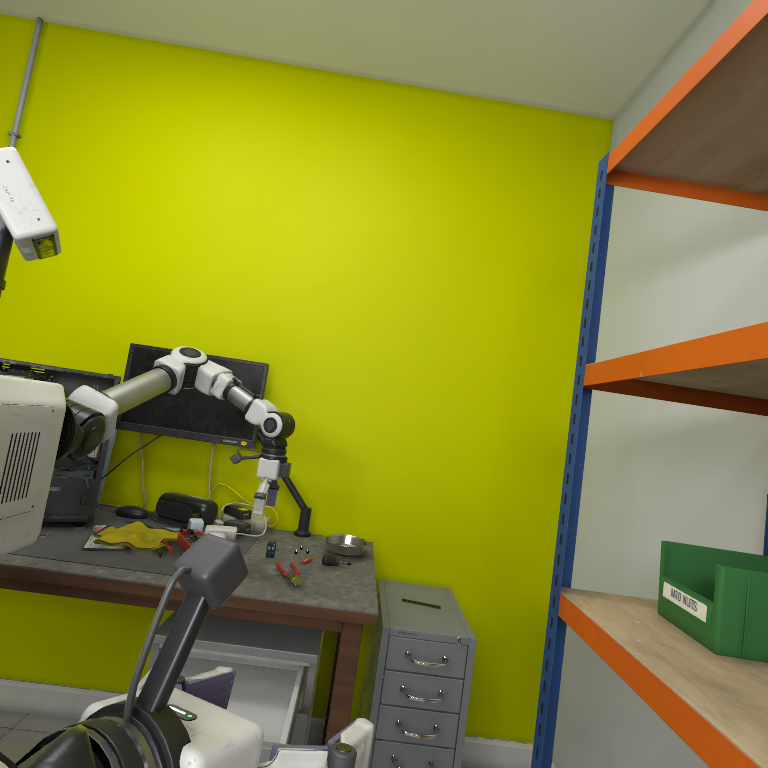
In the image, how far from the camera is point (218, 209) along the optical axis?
5.940 ft

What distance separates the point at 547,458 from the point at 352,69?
68.91 inches

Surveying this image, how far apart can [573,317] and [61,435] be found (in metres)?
1.731

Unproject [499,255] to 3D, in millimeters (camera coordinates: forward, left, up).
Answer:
(1850, -469, 522)

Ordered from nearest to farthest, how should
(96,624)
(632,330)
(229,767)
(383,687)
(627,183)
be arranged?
(229,767), (627,183), (383,687), (632,330), (96,624)

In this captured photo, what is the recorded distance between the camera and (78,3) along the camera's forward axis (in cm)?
172.3

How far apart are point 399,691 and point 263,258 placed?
5.111 ft

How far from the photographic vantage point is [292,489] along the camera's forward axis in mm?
1699

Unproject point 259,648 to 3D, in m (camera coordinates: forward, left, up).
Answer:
(1.150, 0.314, -0.667)

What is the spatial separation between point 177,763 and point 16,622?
2066 mm

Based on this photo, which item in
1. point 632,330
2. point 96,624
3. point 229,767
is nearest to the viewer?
point 229,767

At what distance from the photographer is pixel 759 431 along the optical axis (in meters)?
0.992

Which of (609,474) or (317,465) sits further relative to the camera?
(317,465)

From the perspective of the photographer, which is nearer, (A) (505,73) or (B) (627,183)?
(B) (627,183)

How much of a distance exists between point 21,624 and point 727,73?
246.6 cm

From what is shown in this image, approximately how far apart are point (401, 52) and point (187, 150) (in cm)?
91.7

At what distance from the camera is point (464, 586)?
5.717 ft

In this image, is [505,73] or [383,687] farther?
[505,73]

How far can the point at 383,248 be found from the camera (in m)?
1.830

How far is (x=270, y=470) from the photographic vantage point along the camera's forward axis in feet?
3.691

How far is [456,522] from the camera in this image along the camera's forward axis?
5.774 ft

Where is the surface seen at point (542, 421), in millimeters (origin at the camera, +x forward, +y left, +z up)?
(1806, -628, -149)

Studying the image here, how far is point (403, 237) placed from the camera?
1.837 meters
